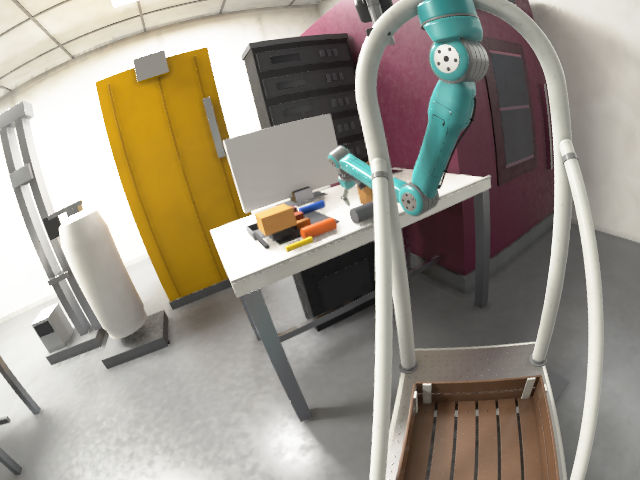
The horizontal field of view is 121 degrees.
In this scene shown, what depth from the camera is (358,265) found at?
178.2cm

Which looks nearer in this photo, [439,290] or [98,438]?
[98,438]

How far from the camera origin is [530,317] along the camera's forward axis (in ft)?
4.519

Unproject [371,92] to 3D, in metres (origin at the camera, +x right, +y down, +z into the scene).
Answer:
(0.131, -0.374, 0.701)

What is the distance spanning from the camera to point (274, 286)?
8.058 ft

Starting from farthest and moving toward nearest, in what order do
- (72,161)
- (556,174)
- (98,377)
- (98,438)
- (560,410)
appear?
1. (72,161)
2. (98,377)
3. (98,438)
4. (560,410)
5. (556,174)

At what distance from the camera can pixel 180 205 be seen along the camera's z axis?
227.1 cm

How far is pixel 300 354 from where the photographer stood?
1634mm

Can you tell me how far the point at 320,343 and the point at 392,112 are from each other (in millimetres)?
1493

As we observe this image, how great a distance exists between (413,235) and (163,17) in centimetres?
436.8

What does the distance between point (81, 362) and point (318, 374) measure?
206.1 cm

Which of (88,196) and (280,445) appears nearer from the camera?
(280,445)

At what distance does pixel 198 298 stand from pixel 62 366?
1.487m

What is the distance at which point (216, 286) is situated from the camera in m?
2.559

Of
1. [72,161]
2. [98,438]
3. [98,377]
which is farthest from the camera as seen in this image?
[72,161]

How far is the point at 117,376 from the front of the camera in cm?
166.1

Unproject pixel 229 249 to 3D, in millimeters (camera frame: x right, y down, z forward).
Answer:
(-375, 39, 1222)

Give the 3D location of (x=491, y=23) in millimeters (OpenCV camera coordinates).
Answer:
(1096, -1383, 1373)

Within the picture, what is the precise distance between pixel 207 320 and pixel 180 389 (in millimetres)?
717

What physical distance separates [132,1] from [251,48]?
2502 mm

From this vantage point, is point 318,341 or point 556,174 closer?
point 556,174

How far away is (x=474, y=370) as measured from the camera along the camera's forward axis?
3.131 ft

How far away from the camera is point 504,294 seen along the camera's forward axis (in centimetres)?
162.9
